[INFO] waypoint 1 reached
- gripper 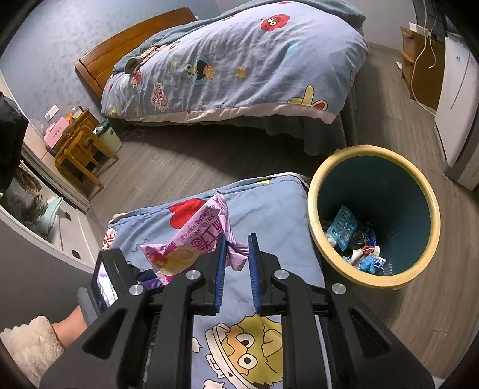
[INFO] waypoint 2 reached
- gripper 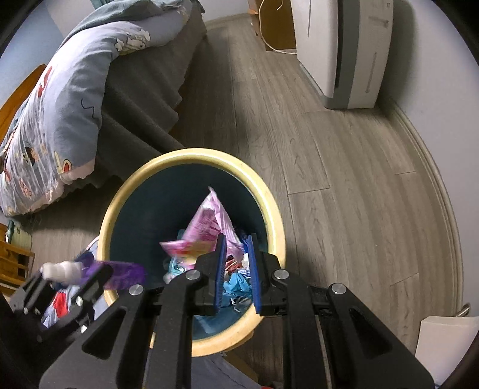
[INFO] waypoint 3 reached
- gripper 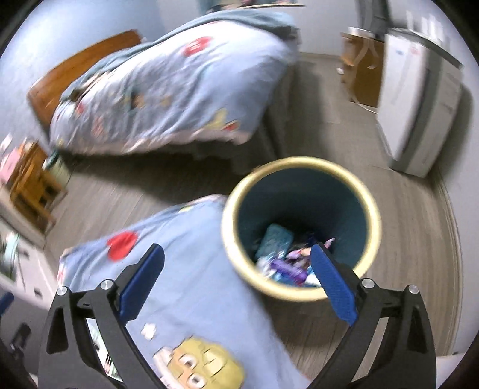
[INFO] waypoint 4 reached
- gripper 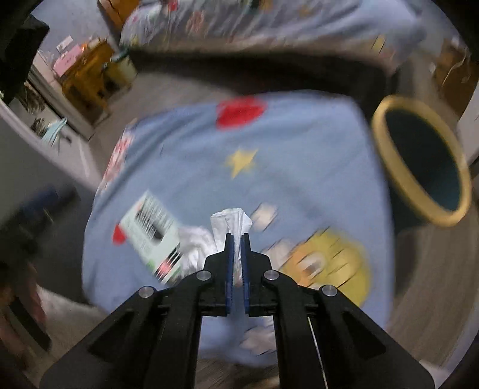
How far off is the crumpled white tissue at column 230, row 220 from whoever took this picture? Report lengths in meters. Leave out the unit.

0.141

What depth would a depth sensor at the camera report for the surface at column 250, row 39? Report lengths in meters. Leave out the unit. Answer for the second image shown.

1.046

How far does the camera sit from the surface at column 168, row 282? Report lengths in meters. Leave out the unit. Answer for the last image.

0.208

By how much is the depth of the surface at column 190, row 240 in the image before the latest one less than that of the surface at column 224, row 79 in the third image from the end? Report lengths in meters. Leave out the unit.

0.474

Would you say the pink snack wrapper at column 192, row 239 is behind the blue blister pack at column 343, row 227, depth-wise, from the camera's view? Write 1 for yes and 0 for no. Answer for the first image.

0

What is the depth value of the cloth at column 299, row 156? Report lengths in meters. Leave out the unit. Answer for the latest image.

0.256

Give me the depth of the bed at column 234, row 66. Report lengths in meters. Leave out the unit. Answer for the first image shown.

0.419

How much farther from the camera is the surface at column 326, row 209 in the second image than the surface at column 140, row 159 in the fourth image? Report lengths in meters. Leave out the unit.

0.111

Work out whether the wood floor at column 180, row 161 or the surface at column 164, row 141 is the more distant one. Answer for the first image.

surface at column 164, row 141

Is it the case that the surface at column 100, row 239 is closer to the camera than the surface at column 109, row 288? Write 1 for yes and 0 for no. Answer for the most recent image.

0

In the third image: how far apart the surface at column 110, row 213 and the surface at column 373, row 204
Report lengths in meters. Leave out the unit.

0.981

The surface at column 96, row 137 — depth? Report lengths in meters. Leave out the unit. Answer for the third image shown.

0.700

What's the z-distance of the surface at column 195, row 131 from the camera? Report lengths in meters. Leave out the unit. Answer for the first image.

1.002

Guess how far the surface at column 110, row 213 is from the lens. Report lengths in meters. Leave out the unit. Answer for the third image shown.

0.736

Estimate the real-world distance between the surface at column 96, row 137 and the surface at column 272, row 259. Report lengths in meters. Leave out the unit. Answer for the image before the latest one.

0.963

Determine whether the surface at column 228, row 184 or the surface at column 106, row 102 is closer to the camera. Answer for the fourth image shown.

surface at column 228, row 184

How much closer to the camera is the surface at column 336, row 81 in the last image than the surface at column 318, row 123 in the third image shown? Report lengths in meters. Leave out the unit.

0.442

